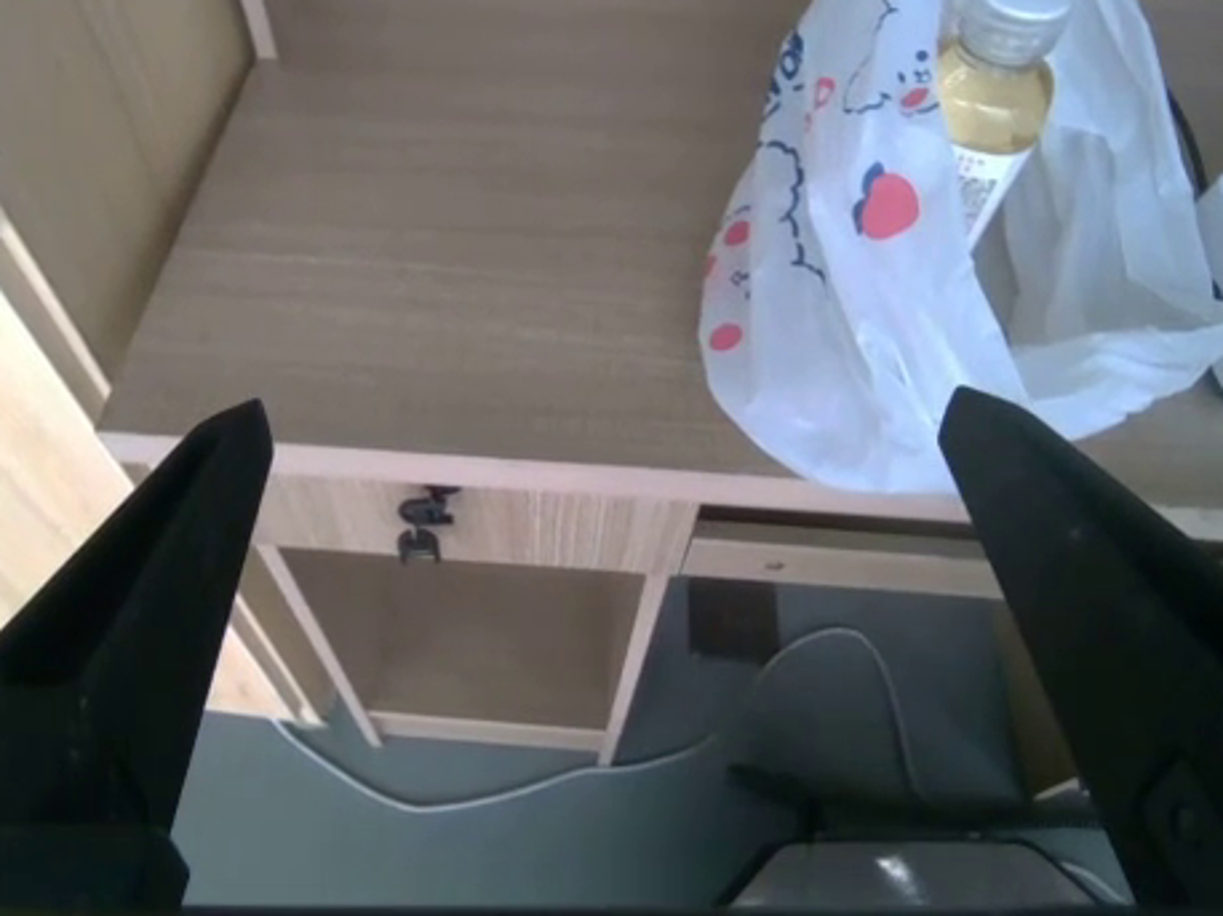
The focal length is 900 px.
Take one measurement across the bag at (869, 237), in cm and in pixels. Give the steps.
Real size ≈ 24.6 cm
Edges: (706, 295), (1169, 131)
Apparent size = √((1169 − 706)² + (295 − 131)²) = 491 px
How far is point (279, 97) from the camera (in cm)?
59.1
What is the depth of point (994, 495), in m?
0.117
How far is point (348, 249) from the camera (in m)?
0.511
